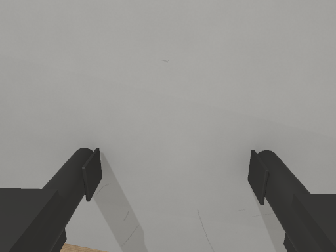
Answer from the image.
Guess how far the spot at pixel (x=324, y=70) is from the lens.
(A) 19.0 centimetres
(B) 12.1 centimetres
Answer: B
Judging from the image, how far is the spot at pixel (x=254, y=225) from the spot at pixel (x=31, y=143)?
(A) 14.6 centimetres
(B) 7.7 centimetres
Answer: A
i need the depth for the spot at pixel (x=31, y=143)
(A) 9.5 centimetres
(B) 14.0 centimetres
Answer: B
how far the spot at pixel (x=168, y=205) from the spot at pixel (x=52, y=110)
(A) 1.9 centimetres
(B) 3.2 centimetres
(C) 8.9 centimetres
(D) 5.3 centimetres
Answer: C
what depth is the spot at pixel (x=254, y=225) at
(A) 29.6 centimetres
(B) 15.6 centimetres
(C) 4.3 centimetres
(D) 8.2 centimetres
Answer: B
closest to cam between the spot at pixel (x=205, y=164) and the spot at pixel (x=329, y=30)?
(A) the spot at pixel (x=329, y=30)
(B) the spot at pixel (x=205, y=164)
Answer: A
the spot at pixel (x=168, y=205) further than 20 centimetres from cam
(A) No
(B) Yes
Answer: A
